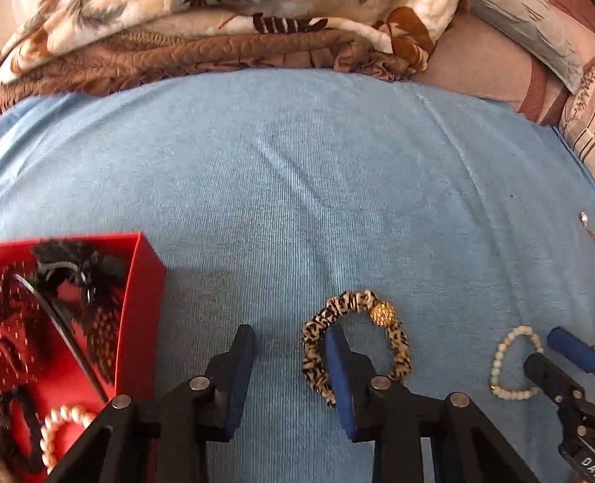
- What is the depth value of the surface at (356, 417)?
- Around 0.060 meters.
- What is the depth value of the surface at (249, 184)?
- Around 0.166 meters.
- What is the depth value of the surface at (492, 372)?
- Around 0.114 meters.
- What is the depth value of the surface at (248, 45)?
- Around 0.245 meters.
